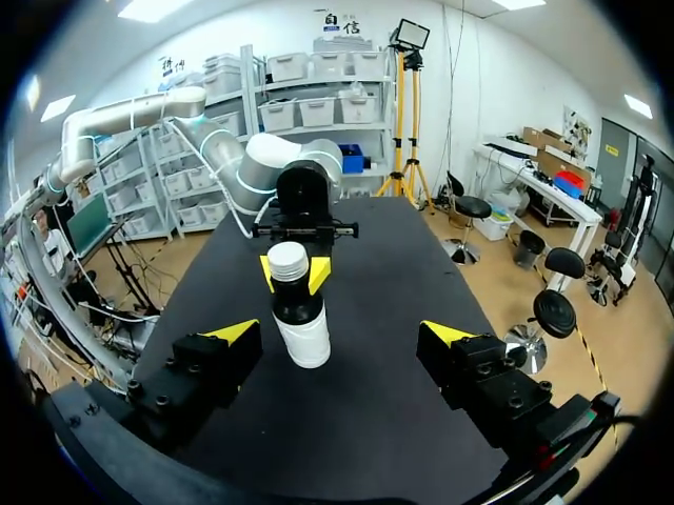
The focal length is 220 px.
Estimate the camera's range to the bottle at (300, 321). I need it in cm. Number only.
22.8

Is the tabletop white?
No, it's black.

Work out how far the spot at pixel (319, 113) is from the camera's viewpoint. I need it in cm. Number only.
148.7

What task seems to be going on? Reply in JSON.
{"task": "handing over or grasping a bottle with robot grippers"}

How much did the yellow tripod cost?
Can't tell from the photo.

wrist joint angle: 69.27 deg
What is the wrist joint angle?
69.27 deg

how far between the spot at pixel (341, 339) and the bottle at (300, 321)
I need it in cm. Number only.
14.5

